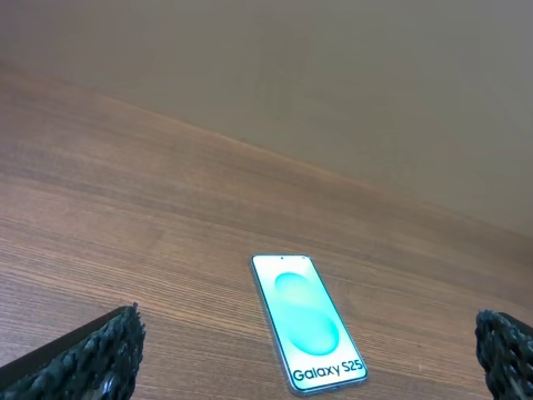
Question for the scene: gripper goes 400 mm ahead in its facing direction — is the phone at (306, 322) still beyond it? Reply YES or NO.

NO

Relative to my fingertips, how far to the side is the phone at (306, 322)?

Left: 8 mm

